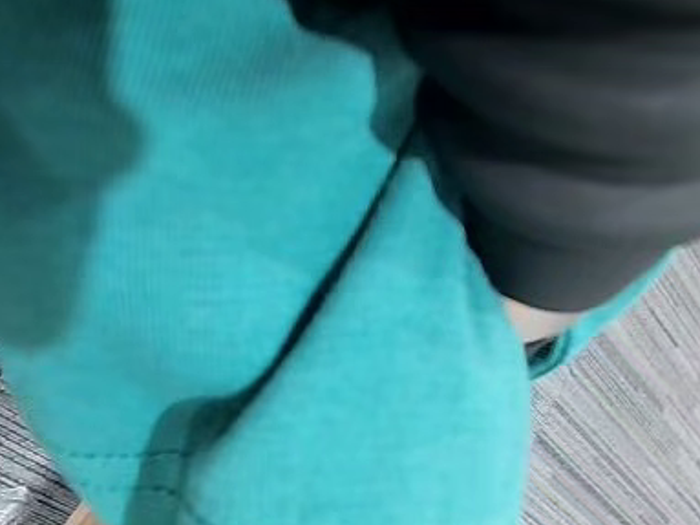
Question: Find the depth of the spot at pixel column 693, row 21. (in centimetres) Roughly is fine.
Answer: 7 cm.

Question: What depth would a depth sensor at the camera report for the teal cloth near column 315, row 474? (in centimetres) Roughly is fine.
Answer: 6 cm.

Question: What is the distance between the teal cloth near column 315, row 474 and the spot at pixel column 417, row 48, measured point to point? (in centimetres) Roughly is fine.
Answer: 6 cm.

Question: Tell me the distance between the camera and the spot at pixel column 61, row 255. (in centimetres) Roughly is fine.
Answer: 7 cm.

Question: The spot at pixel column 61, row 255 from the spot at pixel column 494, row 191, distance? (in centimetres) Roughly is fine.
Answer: 6 cm.

